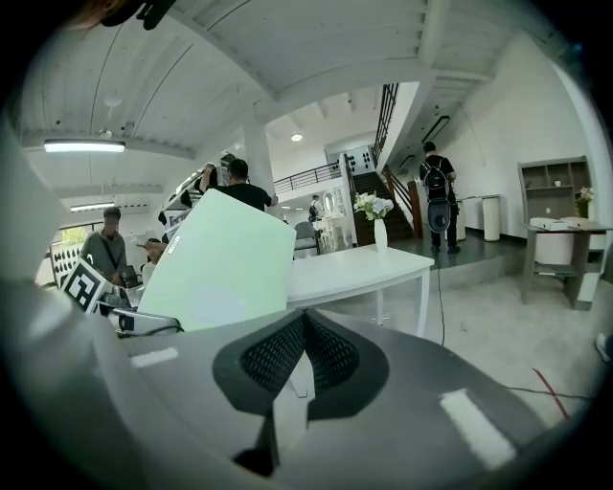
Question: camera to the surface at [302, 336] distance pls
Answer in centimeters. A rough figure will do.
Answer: ~9 cm

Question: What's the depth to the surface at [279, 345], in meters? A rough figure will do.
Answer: ~0.07 m

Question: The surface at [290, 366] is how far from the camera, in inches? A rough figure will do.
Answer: ~3 in

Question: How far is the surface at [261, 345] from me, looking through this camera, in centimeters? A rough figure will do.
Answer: ~6 cm

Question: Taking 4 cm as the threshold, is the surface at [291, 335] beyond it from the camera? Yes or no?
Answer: yes

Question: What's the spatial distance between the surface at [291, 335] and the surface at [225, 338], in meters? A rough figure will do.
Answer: ~0.04 m

